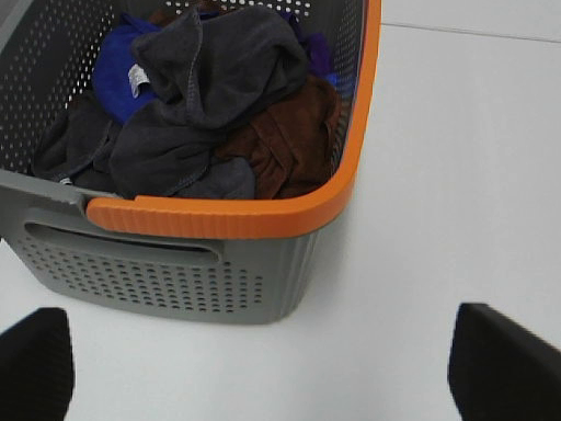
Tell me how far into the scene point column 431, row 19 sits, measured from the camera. Around 0.678 metres.
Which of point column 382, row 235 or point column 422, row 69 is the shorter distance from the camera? Point column 382, row 235.
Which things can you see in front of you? A basket, crumpled fabrics, gripper fingers, a white surface
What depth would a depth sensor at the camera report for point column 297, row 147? Around 0.446 metres.
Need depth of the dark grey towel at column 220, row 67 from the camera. Around 0.457 metres.
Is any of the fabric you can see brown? Yes, one piece is brown.
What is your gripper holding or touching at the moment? My gripper doesn't appear to be holding or touching anything.
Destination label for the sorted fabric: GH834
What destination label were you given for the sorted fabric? The destination label for the sorted fabric is GH834.
